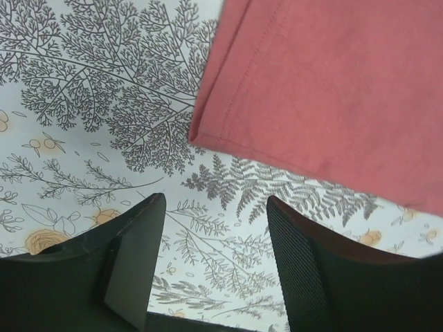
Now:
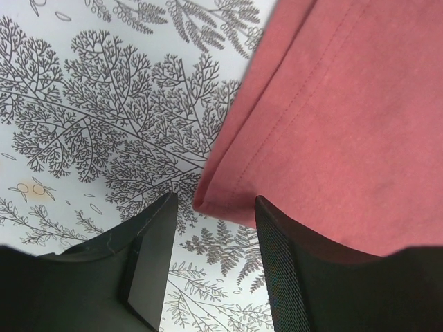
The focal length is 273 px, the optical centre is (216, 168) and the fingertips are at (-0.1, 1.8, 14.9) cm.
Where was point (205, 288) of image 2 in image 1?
[209, 224]
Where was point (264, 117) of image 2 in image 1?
[242, 51]
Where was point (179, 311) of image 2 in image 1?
[188, 249]
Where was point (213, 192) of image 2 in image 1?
[205, 128]
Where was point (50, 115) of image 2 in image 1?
[52, 70]
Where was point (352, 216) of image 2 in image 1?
[330, 138]
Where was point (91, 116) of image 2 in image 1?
[89, 67]
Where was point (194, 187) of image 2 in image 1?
[188, 126]
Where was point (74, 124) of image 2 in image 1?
[75, 76]
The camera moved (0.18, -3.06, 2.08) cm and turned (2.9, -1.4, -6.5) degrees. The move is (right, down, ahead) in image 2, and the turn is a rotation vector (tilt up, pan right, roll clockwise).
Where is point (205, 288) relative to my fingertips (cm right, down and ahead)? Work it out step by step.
Same point in image 1: (209, 224)
Lens distortion: small
Without the rotation = (209, 224) rotated by (-2.9, 1.4, 6.5) degrees = (208, 238)
Shift in y = 238 - 288 = -50 px
Pixels from centre = 238 - 168 = 70 px
Depth = (focal length * move down - pixels from centre * move ahead) / shift = (273 * (-3.06) - 70 * 2.08) / (-50) = (-835.38 - 145.6) / (-50) = -980.98 / (-50) = 19.6 cm
Right of the camera = (x - centre x) * depth / focal length = (205 - 216) * 19.6 / 273 = -0.8 cm
Down from the camera = (y - centre y) * depth / focal length = (288 - 168) * 19.6 / 273 = 8.6 cm
From the fingertips = (right, down, depth) - fingertips = (-0.8, 8.6, 19.6) - (-0.1, 1.8, 14.9) = (-0.7, 6.8, 4.7) cm
Between the fingers? no
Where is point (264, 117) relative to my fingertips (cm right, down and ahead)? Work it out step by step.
Same point in image 1: (242, 51)
Lens distortion: small
Without the rotation = (242, 51) rotated by (-2.9, 1.4, 6.5) degrees = (260, 71)
Shift in y = 71 - 117 = -46 px
Pixels from centre = 71 - 168 = -97 px
Depth = (focal length * move down - pixels from centre * move ahead) / shift = (273 * (-3.06) - (-97) * 2.08) / (-46) = (-835.38 - (-201.76)) / (-46) = -633.62 / (-46) = 13.8 cm
Right of the camera = (x - centre x) * depth / focal length = (264 - 216) * 13.8 / 273 = 2.4 cm
Down from the camera = (y - centre y) * depth / focal length = (117 - 168) * 13.8 / 273 = -2.6 cm
From the fingertips = (right, down, depth) - fingertips = (2.4, -2.6, 13.8) - (-0.1, 1.8, 14.9) = (2.5, -4.4, -1.1) cm
Between the fingers? no
